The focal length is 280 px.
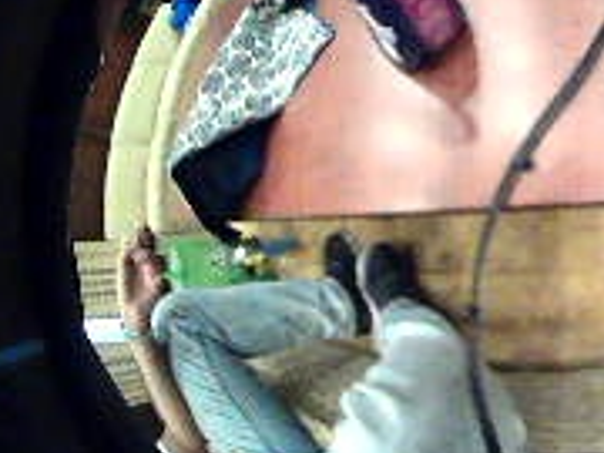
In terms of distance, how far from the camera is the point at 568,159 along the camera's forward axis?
0.371ft

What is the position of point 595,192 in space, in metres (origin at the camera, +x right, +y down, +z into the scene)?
(0.180, -0.016, 0.100)

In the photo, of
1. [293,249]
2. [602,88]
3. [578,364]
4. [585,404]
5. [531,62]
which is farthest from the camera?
[293,249]

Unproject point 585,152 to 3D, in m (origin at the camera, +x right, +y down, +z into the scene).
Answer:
(0.176, -0.046, 0.103)

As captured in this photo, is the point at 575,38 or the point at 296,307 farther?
the point at 296,307

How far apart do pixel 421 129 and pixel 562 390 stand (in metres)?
0.546

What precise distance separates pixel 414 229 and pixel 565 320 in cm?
40.1

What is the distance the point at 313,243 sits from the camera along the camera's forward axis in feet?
2.754

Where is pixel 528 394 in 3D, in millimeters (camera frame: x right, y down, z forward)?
(359, 361, 353)

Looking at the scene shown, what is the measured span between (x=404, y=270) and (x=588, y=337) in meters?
0.438

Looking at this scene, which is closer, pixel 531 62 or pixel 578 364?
pixel 531 62

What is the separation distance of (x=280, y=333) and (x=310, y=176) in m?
0.353

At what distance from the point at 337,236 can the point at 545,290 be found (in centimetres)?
52.7

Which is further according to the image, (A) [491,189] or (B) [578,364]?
(B) [578,364]

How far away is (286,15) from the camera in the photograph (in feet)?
1.232

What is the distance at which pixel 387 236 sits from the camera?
66.1 cm

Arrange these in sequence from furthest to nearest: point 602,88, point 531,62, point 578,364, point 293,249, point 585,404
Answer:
point 293,249 → point 578,364 → point 585,404 → point 531,62 → point 602,88

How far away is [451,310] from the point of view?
22.04 inches

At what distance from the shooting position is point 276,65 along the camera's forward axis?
355 millimetres

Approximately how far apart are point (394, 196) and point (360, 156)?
0.179 ft

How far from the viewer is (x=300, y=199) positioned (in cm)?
32.0

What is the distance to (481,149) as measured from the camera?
0.539ft

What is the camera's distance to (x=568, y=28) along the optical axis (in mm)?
98
